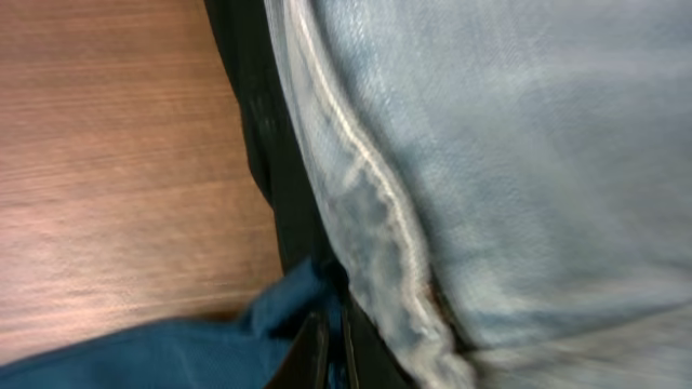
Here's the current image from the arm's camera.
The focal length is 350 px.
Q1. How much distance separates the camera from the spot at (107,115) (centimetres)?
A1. Approx. 14.9 centimetres.

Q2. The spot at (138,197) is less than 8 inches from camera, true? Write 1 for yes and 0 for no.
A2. 1

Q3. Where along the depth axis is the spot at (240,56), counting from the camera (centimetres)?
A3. Approx. 12.4 centimetres.

